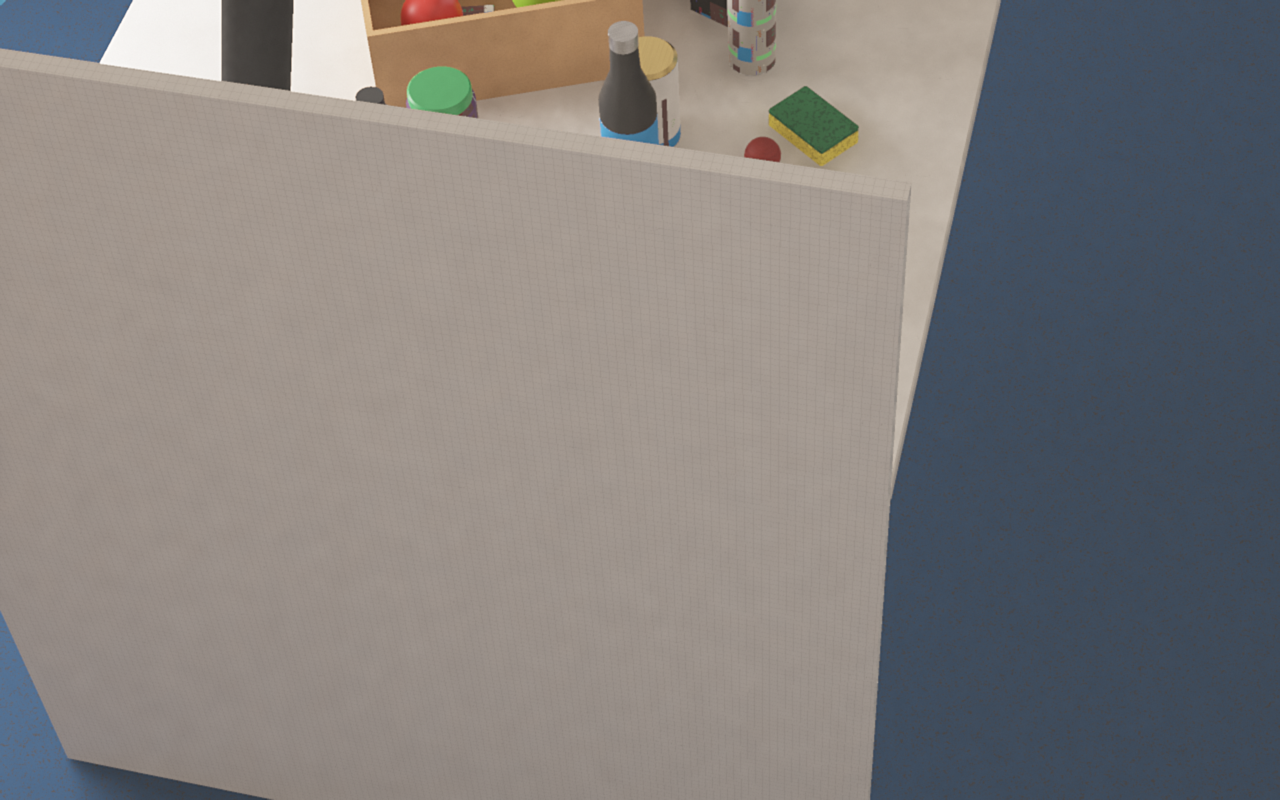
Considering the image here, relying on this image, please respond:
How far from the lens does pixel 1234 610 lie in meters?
3.074

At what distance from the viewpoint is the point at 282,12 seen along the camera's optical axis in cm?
220.1

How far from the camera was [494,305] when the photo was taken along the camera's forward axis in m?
2.088

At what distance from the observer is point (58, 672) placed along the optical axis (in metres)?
2.835

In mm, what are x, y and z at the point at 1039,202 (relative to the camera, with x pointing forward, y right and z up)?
(3521, 583, 288)

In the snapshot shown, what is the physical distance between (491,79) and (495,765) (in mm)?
777

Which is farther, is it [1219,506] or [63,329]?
[1219,506]

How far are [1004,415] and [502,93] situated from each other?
0.956 metres

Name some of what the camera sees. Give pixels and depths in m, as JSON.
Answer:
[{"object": "sponge", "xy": [813, 125], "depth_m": 2.600}]

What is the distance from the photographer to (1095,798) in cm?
291.8

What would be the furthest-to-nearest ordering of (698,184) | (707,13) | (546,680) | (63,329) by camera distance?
(707,13) → (546,680) → (63,329) → (698,184)

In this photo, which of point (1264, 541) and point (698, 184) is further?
point (1264, 541)

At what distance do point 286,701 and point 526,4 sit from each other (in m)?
0.836

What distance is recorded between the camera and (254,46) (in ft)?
7.294

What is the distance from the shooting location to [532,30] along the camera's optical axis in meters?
2.616

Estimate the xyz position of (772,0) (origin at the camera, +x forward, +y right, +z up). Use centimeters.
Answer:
(260.9, 14.3, 43.2)

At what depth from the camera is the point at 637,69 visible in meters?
2.435

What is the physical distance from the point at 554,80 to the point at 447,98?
232 mm
